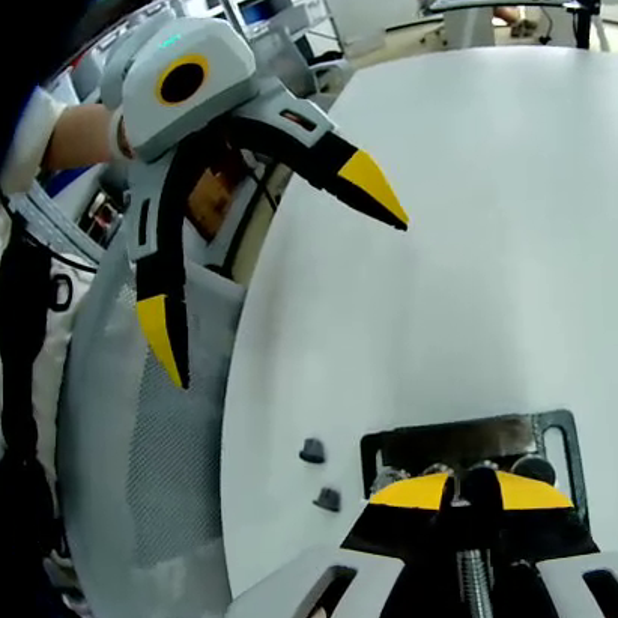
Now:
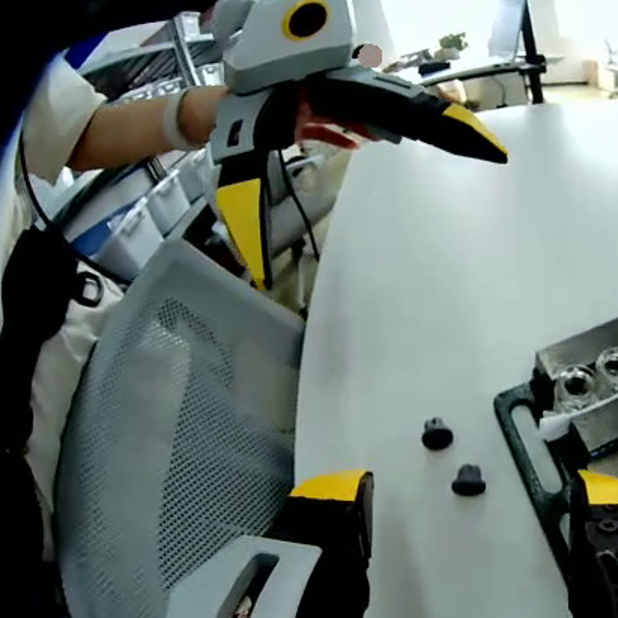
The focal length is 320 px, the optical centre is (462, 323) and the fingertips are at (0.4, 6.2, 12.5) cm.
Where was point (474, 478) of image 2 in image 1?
[331, 503]
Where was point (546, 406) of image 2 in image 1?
[408, 466]
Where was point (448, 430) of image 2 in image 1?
[318, 456]
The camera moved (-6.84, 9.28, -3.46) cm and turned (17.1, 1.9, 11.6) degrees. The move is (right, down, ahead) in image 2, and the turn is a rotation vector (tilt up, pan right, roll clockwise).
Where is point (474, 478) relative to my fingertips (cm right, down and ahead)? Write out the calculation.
Match in image 1: (331, 503)
Lens distortion: too large to triangulate
Depth ≈ 15.6 cm
Right of the camera ≈ 0.6 cm
Down from the camera ≈ 8.3 cm
Offset = (right, down, depth) - fingertips = (0.6, 8.3, 15.6) - (0.4, 6.2, 12.5) = (0.2, 2.1, 3.1) cm
If I closed now, would that point be between the fingertips? no
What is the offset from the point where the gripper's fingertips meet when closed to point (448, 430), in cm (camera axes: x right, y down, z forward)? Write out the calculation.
Match in image 1: (318, 456)
Lens distortion: too large to triangulate
Depth ≈ 17.8 cm
Right of the camera ≈ -0.8 cm
Down from the camera ≈ 6.2 cm
Offset = (right, down, depth) - fingertips = (-0.8, 6.2, 17.8) - (0.4, 6.2, 12.5) = (-1.2, 0.0, 5.3) cm
If I closed now, would that point be between the fingertips? no
